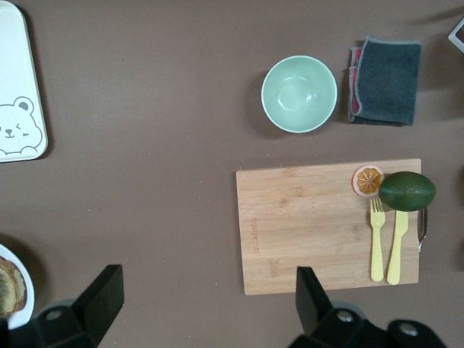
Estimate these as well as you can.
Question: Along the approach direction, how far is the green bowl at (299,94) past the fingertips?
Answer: Approx. 358 mm.

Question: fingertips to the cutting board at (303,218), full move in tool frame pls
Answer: Move the gripper 143 mm right, 76 mm down and 360 mm forward.

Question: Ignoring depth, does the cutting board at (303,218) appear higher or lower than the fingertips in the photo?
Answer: In the photo, the cutting board at (303,218) appears higher than the fingertips.

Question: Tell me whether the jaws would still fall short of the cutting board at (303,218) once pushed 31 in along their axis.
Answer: No

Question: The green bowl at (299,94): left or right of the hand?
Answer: Right!

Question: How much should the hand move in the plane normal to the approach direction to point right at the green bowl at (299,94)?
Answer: To center the green bowl at (299,94) on the tool axis, the gripper moves 129 mm right and 142 mm up.

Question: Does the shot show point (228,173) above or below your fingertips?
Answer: Point (228,173) appears above the fingertips in the shot.

